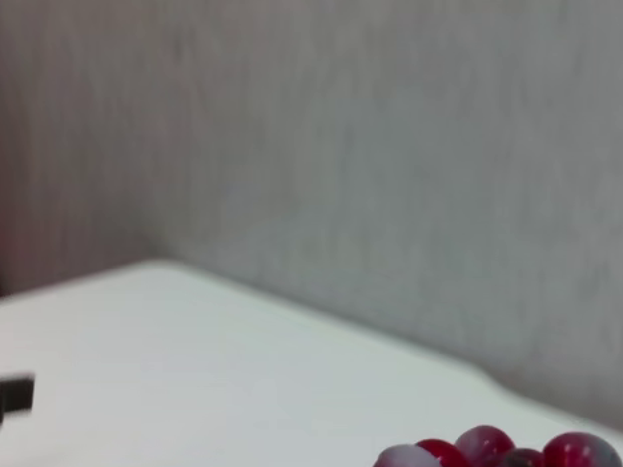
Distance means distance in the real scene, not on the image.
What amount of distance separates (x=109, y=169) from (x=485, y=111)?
1.724 ft

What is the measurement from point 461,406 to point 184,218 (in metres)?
0.423

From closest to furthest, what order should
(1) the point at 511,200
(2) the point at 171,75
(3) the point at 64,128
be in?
(1) the point at 511,200 < (2) the point at 171,75 < (3) the point at 64,128

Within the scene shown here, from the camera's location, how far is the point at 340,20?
0.714 metres

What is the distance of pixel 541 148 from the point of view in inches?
23.97

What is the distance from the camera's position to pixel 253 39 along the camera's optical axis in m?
0.790

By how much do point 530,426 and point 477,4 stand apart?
32.0 centimetres

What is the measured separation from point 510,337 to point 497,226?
0.302 ft

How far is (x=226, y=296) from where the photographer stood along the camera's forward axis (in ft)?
2.767

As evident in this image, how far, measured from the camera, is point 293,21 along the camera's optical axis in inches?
29.57

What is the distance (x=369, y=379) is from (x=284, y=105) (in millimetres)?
281

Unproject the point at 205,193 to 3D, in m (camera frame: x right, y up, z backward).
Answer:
(-0.115, 0.044, -0.881)

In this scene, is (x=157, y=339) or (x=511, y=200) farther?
(x=157, y=339)

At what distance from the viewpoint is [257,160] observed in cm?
81.8

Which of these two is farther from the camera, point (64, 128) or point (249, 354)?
point (64, 128)

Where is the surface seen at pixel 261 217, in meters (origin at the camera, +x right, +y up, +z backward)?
(-0.051, 0.016, -0.830)

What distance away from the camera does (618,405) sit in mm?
606

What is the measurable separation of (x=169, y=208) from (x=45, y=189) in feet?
0.878

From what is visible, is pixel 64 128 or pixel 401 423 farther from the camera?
pixel 64 128

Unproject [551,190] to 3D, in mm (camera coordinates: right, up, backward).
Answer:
(181, 32, -609)

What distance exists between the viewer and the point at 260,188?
823 mm

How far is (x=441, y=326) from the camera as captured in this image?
27.69 inches

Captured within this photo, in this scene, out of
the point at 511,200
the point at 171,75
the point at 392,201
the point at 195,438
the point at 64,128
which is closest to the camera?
the point at 195,438
